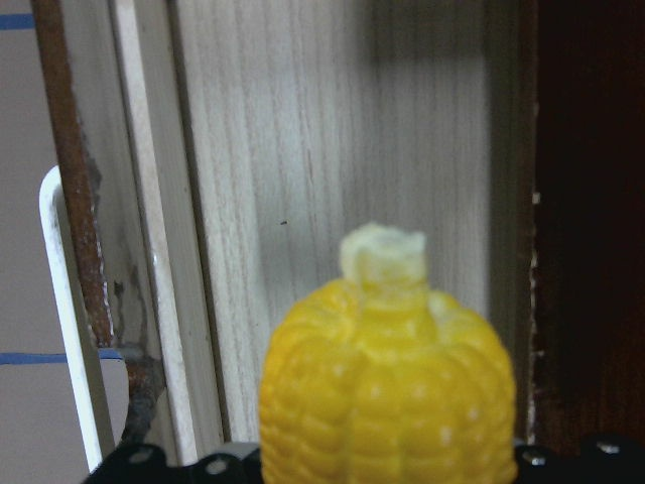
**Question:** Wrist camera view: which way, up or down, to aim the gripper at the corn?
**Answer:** up

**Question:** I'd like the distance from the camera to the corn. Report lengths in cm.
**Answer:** roughly 10.8 centimetres

